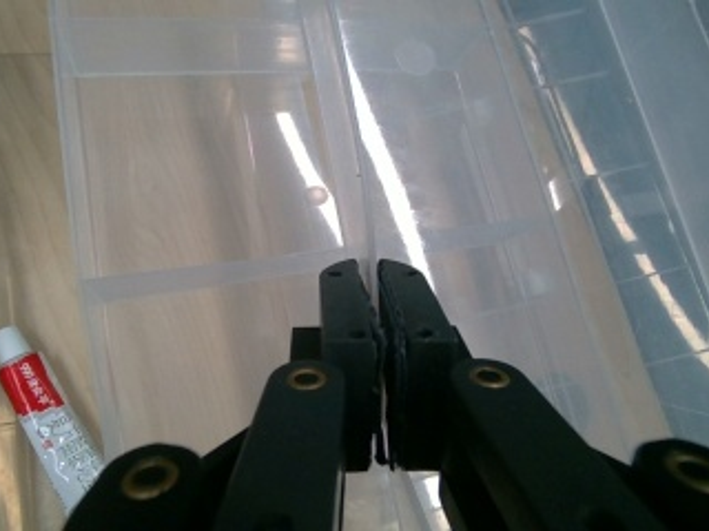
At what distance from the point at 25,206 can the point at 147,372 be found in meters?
0.116

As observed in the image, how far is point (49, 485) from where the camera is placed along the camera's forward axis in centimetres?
22.9

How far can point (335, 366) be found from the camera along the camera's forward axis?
0.260 ft

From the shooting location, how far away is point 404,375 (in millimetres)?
81

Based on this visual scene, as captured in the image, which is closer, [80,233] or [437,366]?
[437,366]

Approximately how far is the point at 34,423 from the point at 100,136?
167 millimetres

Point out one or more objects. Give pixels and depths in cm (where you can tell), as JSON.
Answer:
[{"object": "small tube", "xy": [45, 425], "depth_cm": 21.8}, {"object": "thin upright divider wall", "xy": [357, 142]}]

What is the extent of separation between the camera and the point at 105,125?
285mm

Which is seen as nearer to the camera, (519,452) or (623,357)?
(519,452)

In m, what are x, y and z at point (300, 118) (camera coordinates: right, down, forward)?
(-0.037, -0.100, 0.326)

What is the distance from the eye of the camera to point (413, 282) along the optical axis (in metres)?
0.099

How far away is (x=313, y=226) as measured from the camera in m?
0.310

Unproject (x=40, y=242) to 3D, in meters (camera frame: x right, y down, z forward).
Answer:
(-0.174, -0.013, 0.256)

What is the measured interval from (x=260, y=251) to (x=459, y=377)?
0.236m

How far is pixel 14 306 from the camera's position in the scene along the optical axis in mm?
244

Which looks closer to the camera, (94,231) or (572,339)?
(94,231)

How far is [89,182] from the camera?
0.896ft

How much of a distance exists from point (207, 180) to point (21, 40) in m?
0.141
